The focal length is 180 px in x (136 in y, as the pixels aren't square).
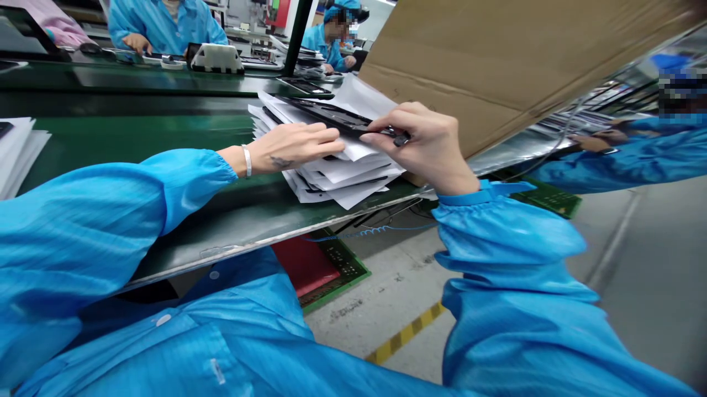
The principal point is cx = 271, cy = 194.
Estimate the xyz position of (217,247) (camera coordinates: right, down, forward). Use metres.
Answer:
(-0.070, 0.091, 0.228)

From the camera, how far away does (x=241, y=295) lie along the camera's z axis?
32.0 cm

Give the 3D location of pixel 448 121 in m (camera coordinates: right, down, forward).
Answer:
(0.176, -0.096, 0.173)

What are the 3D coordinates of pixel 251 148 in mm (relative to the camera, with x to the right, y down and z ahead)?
(-25, -76, 222)

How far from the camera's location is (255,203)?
30.1 cm

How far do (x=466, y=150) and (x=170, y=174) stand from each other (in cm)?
44.7

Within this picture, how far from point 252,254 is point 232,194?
22.3 centimetres

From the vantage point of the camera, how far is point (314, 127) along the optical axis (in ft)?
0.69

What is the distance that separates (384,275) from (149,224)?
1.20m

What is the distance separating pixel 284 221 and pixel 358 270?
717 millimetres

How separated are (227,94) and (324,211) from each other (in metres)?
1.41

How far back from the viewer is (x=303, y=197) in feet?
0.99

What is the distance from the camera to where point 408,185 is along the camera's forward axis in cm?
40.7

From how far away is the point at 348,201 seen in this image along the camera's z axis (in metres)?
0.31

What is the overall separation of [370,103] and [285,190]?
0.29 metres

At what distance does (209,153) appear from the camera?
0.579ft

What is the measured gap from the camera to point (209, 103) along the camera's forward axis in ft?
4.08

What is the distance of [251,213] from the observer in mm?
281
